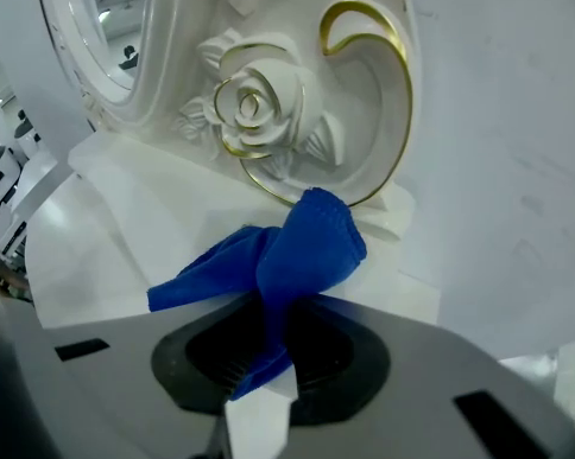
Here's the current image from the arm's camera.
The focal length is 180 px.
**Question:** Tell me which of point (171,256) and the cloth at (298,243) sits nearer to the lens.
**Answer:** cloth at (298,243)

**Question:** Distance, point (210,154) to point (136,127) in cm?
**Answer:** 15.5

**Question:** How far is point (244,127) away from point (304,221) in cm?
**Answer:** 6.6

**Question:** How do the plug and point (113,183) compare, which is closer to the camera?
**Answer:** not in view

